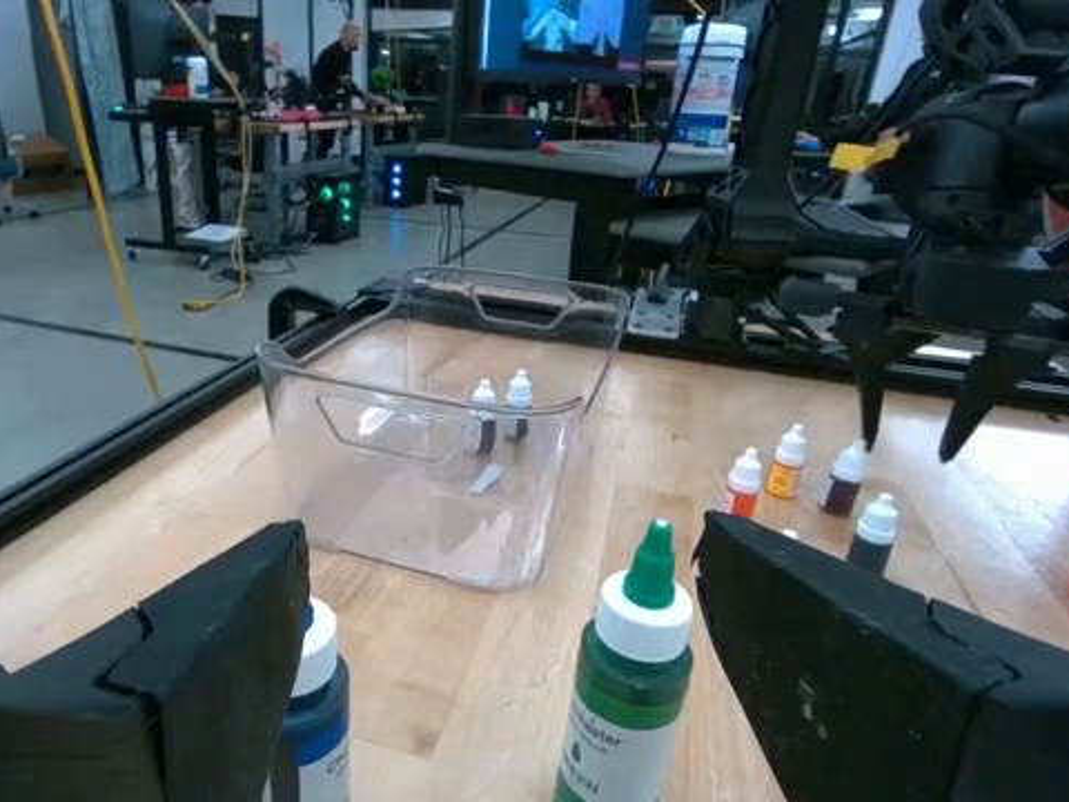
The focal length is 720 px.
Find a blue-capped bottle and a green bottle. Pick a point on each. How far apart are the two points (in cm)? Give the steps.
Blue-capped bottle: pixel (324, 760), depth ≈ 21.2 cm
Green bottle: pixel (635, 656), depth ≈ 20.9 cm
Gap in the image plane ≈ 9.7 cm
Depth gap = 21.2 - 20.9 = 0.3 cm
Straight-line distance = √(gap in the image plane² + depth gap²) = √(9.7² + 0.3²) = 9.7 cm
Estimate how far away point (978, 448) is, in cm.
56.0
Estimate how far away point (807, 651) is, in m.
0.079
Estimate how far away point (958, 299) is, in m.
0.359
